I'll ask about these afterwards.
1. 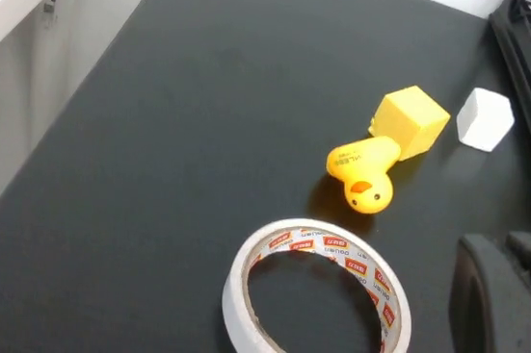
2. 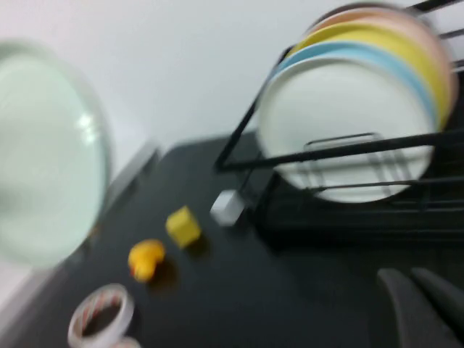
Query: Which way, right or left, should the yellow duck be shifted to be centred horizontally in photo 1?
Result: left
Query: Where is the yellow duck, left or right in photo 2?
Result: left
